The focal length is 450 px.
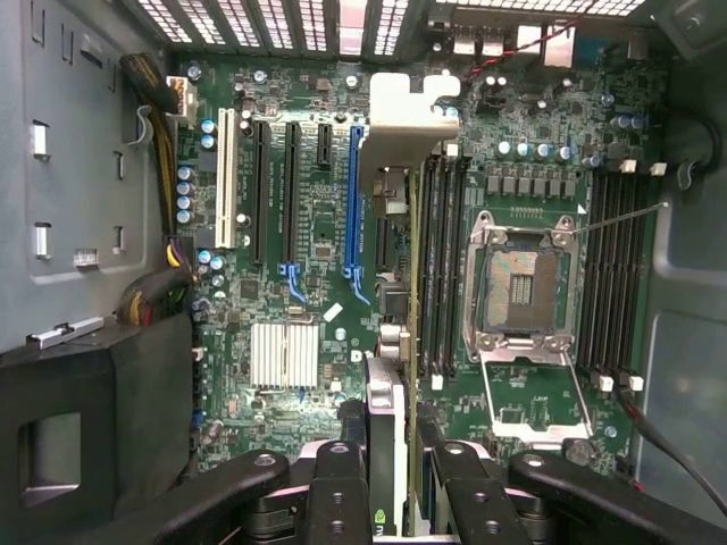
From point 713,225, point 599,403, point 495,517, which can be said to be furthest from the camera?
point 599,403

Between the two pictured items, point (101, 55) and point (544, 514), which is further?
point (101, 55)

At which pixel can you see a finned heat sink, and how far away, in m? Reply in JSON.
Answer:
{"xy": [285, 353], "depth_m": 0.296}

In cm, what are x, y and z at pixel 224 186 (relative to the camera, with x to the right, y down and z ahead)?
(-8.6, -5.7, 27.8)

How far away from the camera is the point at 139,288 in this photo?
22.7 cm

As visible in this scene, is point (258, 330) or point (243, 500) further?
point (258, 330)

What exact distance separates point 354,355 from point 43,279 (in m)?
0.184

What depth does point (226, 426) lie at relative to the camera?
0.304m

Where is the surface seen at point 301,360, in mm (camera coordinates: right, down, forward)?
(-40, 55, 297)

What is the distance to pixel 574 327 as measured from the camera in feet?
1.010

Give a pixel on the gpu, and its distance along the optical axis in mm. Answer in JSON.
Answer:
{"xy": [394, 228], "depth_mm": 293}

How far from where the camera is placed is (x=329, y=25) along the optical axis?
24.1 centimetres

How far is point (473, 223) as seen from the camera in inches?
11.76

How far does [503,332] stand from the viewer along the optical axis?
0.996 ft

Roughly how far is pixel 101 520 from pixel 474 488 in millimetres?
171

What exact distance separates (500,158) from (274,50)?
0.160 meters

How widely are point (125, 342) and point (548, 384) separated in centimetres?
26.6

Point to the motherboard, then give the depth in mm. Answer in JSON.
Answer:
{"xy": [306, 294], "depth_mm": 298}

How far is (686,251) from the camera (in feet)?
0.926

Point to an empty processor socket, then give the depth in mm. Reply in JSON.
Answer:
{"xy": [517, 274], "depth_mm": 302}

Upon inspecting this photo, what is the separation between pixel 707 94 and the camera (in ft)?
0.880
